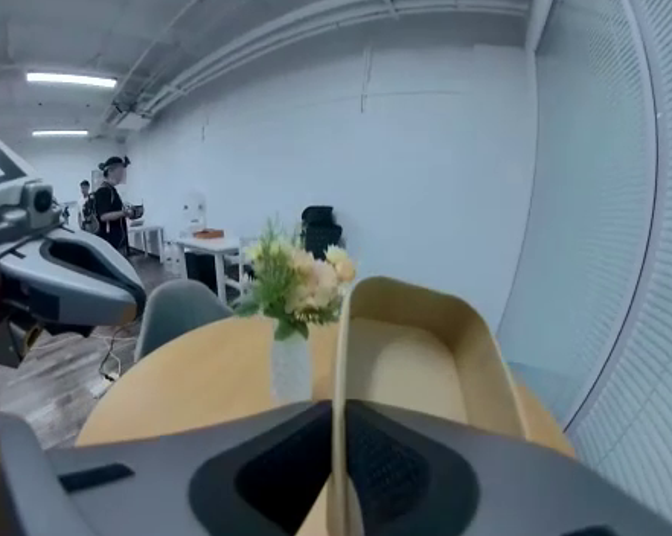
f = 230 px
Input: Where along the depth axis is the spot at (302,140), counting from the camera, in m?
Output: Approximately 2.22 m.
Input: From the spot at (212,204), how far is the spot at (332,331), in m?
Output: Approximately 3.08 m.
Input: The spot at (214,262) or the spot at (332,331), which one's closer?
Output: The spot at (332,331).
